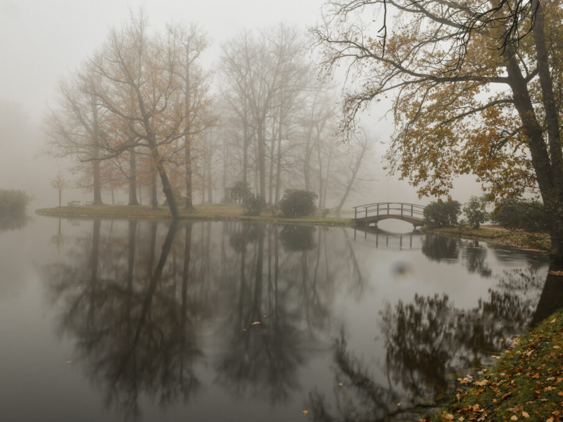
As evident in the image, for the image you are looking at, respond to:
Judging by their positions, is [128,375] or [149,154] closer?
[128,375]

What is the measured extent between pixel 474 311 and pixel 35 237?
16420mm

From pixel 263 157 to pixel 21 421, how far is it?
3071 centimetres

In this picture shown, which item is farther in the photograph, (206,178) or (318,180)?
(318,180)

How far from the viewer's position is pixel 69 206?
34.6 meters

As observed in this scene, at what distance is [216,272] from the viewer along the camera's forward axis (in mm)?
10049

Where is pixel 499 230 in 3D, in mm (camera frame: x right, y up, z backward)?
(13741, -1209, -23625)

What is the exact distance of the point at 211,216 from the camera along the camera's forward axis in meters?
28.6

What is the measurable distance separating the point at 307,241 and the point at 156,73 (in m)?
17.1

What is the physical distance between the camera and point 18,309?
22.0ft

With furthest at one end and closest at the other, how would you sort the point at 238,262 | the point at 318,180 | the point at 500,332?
the point at 318,180 > the point at 238,262 > the point at 500,332

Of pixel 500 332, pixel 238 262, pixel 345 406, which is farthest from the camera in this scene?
pixel 238 262

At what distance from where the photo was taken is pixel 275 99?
36.2 metres

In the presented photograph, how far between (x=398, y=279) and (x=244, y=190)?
22229 mm

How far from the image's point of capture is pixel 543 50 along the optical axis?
12.9 metres

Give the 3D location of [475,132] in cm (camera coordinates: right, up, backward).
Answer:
(652, 264, -1256)

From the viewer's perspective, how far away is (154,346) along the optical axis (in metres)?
5.20

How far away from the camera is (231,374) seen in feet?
14.9

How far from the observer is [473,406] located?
3.73m

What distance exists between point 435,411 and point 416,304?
13.5 feet

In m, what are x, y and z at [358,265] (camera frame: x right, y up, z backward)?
(2.45, -1.76, -11.99)

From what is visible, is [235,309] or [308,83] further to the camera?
[308,83]

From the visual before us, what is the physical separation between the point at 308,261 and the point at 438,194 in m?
4.93
